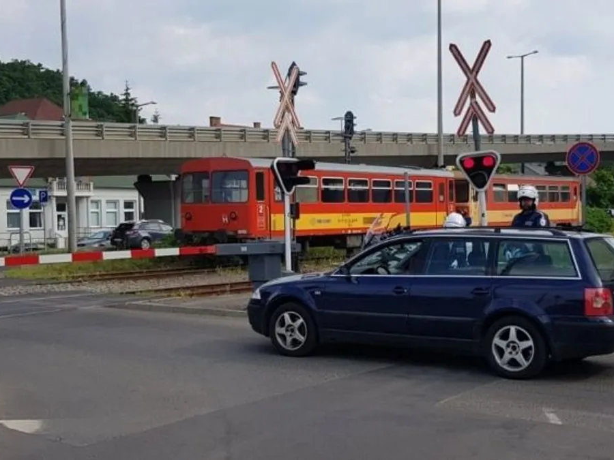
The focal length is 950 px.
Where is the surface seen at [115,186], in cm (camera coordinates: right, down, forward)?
(-1566, -357, 7741)

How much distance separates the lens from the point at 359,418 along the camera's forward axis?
7948mm

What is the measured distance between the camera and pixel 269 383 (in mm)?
9586

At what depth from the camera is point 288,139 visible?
701 inches

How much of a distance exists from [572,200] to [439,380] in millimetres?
36470

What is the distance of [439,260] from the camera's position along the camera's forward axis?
10208 mm

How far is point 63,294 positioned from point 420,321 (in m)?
12.7

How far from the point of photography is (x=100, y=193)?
75.6 meters

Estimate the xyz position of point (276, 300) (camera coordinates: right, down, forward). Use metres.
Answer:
(-0.36, 0.83, 11.28)

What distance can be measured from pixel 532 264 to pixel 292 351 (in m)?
3.04

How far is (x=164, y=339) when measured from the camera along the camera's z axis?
12.9 m

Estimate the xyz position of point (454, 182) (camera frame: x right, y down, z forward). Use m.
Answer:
(5.45, -1.75, 35.57)

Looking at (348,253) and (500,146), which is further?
(500,146)

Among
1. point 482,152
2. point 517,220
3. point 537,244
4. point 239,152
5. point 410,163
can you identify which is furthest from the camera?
point 410,163

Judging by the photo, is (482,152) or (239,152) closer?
(482,152)

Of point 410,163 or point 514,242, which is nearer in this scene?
point 514,242

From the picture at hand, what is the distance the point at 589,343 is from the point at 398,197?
75.2 feet

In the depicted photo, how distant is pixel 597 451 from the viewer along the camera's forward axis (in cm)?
683

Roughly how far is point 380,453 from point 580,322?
3.34m

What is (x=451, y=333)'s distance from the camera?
997 cm

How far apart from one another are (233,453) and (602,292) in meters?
4.26

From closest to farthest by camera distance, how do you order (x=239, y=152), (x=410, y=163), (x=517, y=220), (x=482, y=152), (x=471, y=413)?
(x=471, y=413) → (x=517, y=220) → (x=482, y=152) → (x=239, y=152) → (x=410, y=163)

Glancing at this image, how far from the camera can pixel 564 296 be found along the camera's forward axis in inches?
368
